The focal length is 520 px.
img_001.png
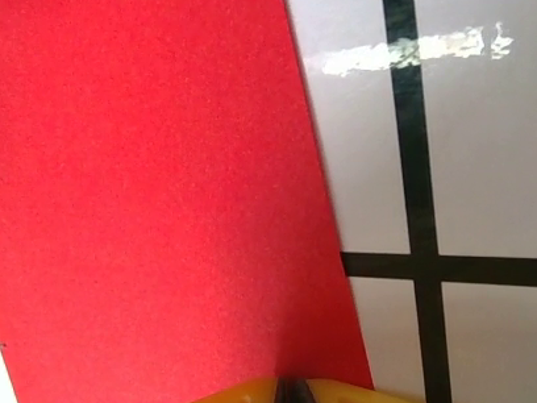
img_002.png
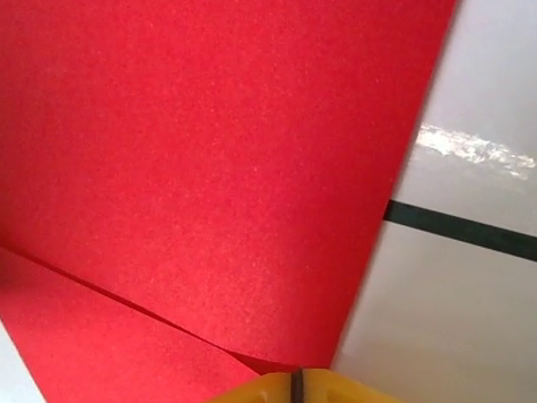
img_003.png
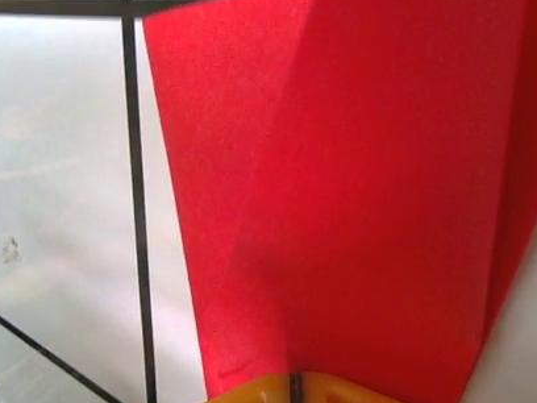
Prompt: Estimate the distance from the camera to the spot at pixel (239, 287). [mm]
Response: About 89 millimetres from the camera.

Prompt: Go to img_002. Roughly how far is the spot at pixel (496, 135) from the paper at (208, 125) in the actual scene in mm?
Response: Estimated: 58 millimetres.

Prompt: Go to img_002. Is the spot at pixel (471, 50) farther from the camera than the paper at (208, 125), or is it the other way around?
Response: The more distant is the paper at (208, 125).

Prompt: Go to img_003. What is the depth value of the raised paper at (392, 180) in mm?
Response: Its depth is about 66 millimetres.

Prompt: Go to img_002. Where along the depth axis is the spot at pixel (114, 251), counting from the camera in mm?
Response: 131 millimetres, roughly.

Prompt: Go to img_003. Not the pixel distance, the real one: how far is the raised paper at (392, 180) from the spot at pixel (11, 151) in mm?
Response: roughly 116 millimetres

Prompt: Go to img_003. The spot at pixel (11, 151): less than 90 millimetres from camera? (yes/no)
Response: no

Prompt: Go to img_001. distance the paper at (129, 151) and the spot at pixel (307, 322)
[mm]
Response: Roughly 43 millimetres.

